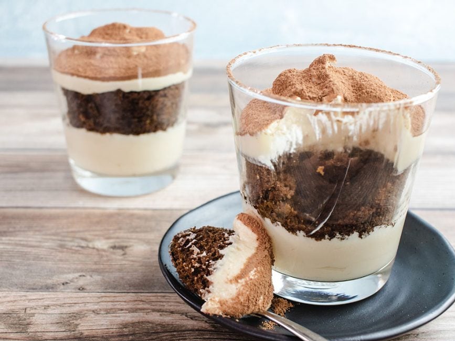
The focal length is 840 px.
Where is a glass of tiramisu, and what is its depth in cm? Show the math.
Position in the image: (330, 160)
Opposite edges: (328, 44), (332, 302)
Size in pixels = √((332 − 328)² + (302 − 44)²) = 258 px
True size ≈ 11.1 cm
Distance from the camera = focal length × true size / size in pixels = 840 × 11.1 / 258 = 36.1 cm
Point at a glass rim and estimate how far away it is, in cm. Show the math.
Position in the image: (330, 106)
Opposite edges: (227, 75), (438, 88)
Size in pixels = √((438 − 227)² + (88 − 75)²) = 211 px
True size ≈ 8.7 cm
Distance from the camera = focal length × true size / size in pixels = 840 × 8.7 / 211 = 34.6 cm
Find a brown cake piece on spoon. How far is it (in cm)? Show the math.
Position in the image: (226, 266)
Opposite edges: (176, 234), (272, 295)
Size in pixels = √((272 − 176)² + (295 − 234)²) = 114 px
True size ≈ 5.0 cm
Distance from the camera = focal length × true size / size in pixels = 840 × 5.0 / 114 = 36.8 cm
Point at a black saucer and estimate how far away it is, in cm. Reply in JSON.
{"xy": [354, 320], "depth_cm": 36.5}
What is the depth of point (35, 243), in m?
0.449
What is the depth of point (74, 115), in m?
0.493
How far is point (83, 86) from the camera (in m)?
0.477
